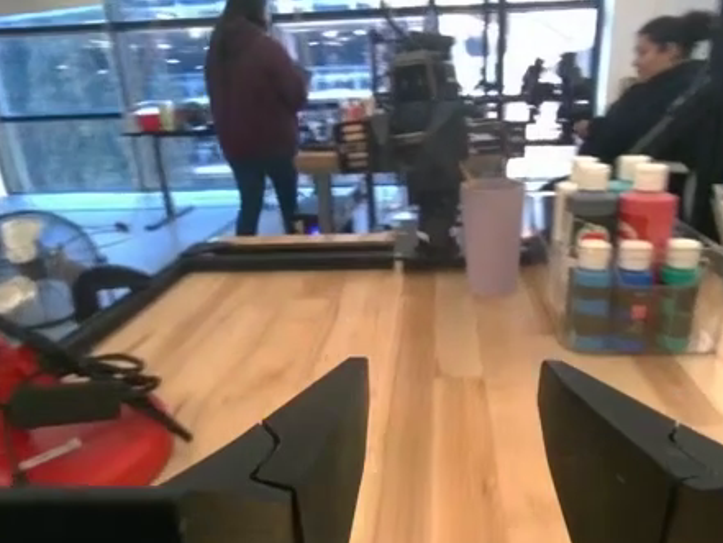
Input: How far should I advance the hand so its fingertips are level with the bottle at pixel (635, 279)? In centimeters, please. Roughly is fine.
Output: 35 cm
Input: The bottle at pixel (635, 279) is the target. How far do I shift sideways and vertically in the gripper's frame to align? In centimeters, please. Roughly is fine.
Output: 19 cm to the right, 10 cm down
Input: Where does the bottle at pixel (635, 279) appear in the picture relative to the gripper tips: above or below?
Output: above
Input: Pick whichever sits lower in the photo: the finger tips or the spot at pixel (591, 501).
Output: the spot at pixel (591, 501)
